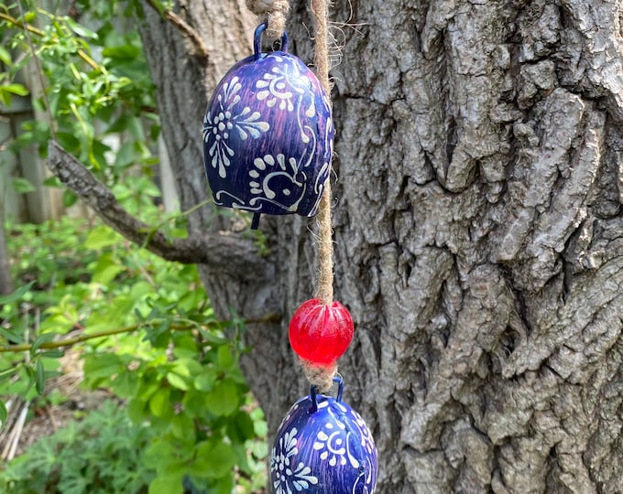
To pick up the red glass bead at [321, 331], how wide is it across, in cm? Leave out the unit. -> 2.6
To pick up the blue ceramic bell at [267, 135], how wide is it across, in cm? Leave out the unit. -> 4.9
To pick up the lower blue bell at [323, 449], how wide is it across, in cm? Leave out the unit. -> 4.3
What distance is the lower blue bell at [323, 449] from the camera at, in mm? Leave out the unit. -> 340
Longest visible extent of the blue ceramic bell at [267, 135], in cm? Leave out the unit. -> 7.7
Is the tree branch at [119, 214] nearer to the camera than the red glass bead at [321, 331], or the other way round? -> red glass bead
